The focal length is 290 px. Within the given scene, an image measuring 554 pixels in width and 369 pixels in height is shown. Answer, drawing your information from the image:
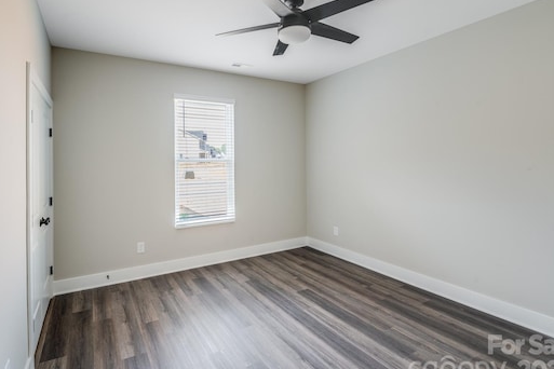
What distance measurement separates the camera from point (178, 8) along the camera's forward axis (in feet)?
7.62

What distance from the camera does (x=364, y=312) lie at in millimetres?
2927

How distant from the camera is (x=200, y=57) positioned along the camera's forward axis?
3.44 meters

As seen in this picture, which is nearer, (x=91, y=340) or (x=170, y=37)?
(x=91, y=340)

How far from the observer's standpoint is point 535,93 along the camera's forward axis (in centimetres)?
261

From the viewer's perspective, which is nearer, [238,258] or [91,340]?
[91,340]

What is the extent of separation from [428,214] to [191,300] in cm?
271

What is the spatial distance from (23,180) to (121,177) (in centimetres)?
172

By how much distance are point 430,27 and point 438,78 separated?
0.53 metres

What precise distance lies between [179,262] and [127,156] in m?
1.53

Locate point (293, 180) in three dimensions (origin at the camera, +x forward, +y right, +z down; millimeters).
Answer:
(4909, 244, -77)

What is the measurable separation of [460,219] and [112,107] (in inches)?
158

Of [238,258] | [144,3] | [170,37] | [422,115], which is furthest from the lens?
[238,258]

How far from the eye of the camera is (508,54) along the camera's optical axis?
271 centimetres

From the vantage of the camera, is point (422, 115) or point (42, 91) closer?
point (42, 91)

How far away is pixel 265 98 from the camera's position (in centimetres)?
450

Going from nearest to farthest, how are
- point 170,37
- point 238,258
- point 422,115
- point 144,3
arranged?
point 144,3, point 170,37, point 422,115, point 238,258

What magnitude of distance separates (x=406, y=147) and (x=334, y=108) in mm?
1314

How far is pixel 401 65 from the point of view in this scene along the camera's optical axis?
3.51 metres

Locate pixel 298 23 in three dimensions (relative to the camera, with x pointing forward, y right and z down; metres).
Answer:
(2.14, 0.15, -1.21)

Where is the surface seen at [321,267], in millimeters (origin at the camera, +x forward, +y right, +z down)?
(4089, 574, 1103)

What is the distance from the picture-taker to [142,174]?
11.6ft

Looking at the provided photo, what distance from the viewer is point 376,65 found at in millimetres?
3786
